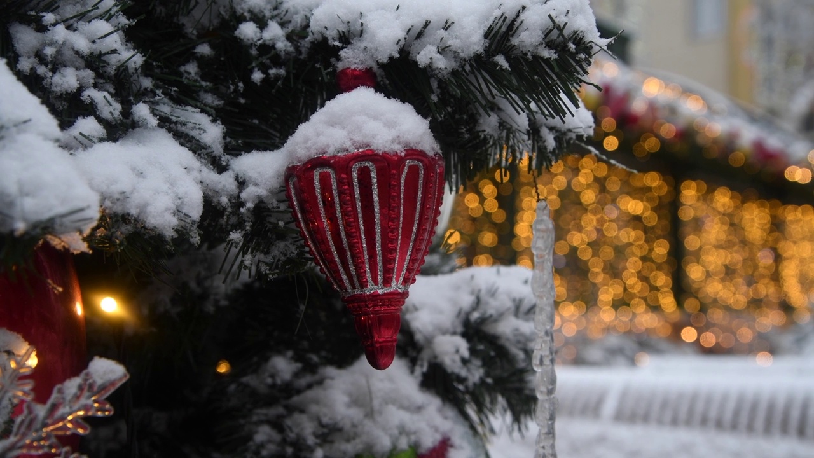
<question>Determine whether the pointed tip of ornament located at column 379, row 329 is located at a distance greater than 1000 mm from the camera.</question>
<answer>no</answer>
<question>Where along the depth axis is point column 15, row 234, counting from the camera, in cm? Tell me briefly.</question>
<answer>The range from the camera to point column 15, row 234 is 38.4 cm.</answer>
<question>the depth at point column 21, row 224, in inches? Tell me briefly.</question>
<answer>Along the camera's viewing axis, point column 21, row 224 is 15.1 in out.</answer>
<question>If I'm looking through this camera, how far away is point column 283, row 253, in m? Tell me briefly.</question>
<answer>The camera sees point column 283, row 253 at a depth of 0.513 m.</answer>
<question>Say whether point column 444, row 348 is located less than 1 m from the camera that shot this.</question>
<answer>yes</answer>
